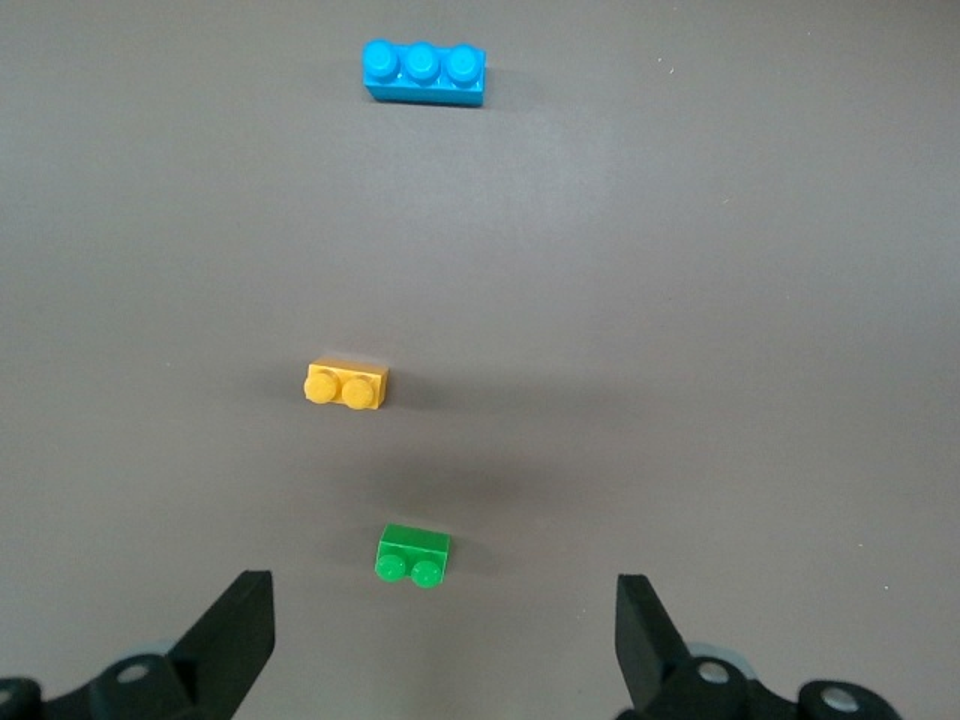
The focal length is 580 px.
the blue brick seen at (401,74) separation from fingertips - 16 inches.
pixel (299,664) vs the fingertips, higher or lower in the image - Lower.
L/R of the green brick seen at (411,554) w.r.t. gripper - Left.
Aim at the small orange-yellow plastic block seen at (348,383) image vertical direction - Up.
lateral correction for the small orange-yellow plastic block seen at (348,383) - Left.
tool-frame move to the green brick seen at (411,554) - 2 inches to the left, 5 inches down, 14 inches forward.
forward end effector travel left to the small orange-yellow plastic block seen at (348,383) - 13 inches.
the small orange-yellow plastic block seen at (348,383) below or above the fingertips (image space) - Above.
